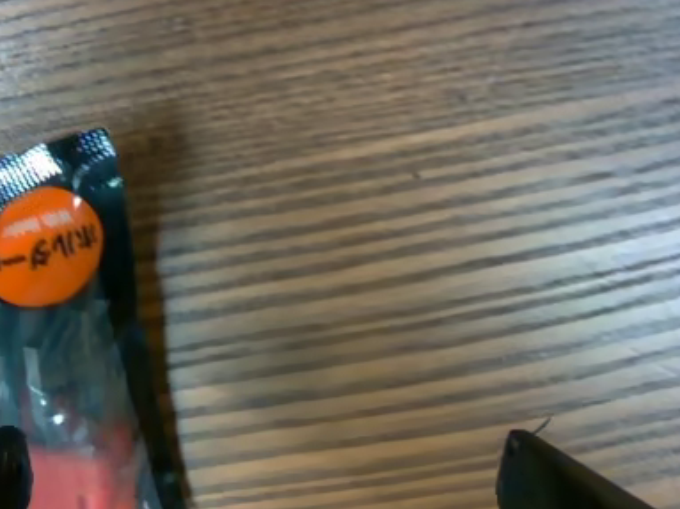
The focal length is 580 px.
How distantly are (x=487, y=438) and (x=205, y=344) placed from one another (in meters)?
0.074

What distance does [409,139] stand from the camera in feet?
0.366

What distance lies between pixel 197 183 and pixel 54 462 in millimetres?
62

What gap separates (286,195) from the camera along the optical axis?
0.373 ft

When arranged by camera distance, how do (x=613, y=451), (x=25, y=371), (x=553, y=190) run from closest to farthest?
(x=25, y=371) → (x=553, y=190) → (x=613, y=451)

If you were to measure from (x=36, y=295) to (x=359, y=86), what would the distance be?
0.068m

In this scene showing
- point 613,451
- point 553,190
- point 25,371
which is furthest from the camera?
point 613,451

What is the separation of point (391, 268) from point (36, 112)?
0.077 metres

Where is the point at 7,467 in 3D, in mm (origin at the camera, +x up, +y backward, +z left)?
(-32, -82, 50)

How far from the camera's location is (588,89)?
11.2 centimetres

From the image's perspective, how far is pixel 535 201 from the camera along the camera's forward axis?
121 mm

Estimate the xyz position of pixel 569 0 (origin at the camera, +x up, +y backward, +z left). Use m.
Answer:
(0.044, -0.104, -0.039)

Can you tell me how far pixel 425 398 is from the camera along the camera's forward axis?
141 mm

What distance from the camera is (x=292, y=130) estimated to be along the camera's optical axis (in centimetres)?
10.8

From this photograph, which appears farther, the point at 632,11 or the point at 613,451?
the point at 613,451

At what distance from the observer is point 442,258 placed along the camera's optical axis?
124mm

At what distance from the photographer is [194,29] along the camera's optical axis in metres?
0.098

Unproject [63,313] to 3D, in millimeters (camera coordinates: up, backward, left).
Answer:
(-10, -94, 48)

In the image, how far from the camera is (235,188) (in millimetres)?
112

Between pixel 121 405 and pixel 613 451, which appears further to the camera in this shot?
pixel 613 451

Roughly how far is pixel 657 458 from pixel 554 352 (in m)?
0.047

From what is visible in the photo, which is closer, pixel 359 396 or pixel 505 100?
pixel 505 100

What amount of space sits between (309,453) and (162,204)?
7.4cm
